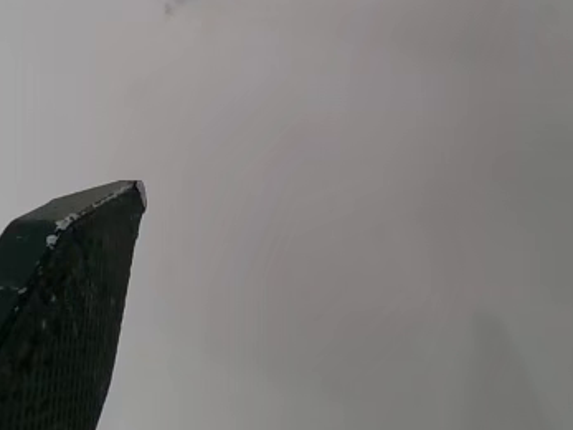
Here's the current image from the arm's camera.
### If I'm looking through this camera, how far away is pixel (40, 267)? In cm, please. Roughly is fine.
7cm

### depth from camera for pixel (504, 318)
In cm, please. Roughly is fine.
12cm

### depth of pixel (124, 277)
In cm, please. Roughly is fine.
9cm

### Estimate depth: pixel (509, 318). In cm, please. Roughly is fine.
12cm

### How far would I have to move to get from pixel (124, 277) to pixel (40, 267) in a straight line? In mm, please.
27mm

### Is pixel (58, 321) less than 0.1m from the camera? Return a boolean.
True

